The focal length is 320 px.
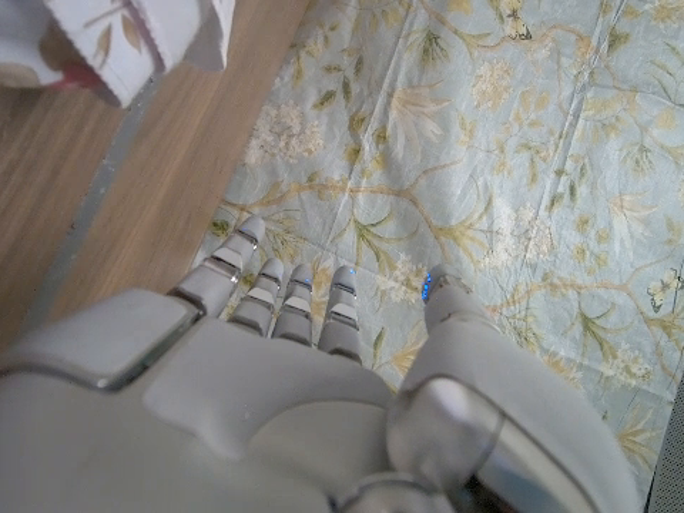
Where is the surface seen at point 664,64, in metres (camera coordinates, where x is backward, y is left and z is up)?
(-0.623, -0.578, 0.318)

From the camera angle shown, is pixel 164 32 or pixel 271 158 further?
pixel 271 158

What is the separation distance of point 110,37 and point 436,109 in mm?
503

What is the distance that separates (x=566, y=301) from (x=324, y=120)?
499 mm

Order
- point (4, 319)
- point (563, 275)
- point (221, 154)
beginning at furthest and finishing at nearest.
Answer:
point (563, 275), point (221, 154), point (4, 319)

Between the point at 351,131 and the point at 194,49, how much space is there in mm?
368

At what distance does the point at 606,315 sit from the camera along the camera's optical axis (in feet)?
1.92

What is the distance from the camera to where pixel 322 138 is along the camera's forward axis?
508 mm

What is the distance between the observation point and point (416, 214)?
1.707ft

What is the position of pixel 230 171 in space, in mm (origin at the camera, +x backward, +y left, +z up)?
(-453, 163, 113)

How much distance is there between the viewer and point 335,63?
521mm

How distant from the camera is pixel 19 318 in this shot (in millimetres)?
175

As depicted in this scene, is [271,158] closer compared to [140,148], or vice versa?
[140,148]

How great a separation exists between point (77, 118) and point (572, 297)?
0.69 metres

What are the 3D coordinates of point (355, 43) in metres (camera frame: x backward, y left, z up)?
(-0.524, -0.020, 0.317)

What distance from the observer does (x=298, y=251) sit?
486 mm

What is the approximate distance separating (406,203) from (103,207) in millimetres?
411

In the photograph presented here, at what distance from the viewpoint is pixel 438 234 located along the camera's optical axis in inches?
20.51

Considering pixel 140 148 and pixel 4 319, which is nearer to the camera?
pixel 4 319

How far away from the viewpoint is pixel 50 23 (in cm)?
8.9

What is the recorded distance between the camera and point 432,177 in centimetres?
52.2

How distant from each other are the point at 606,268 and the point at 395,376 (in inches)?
16.51

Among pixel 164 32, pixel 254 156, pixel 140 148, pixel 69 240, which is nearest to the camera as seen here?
pixel 164 32
